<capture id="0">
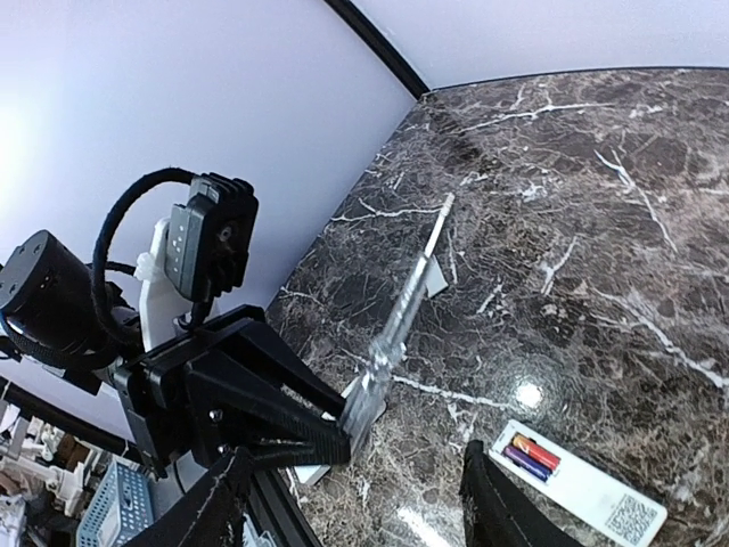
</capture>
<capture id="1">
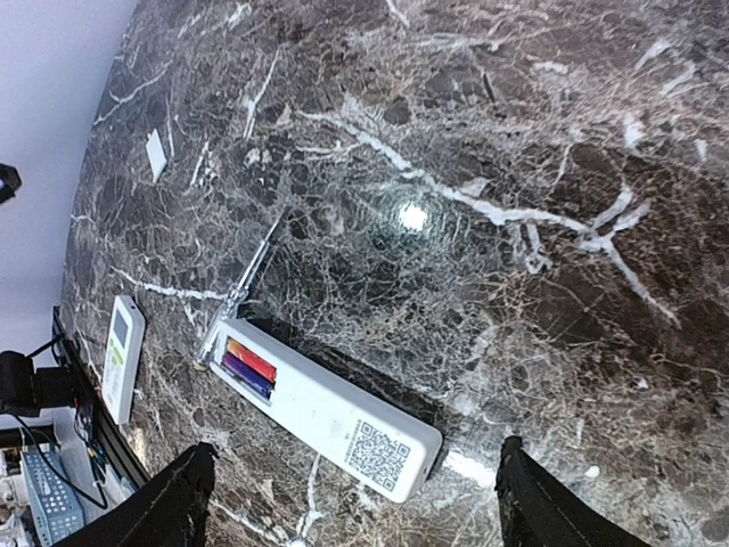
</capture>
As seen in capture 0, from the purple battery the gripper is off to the left.
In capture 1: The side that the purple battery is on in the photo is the left.
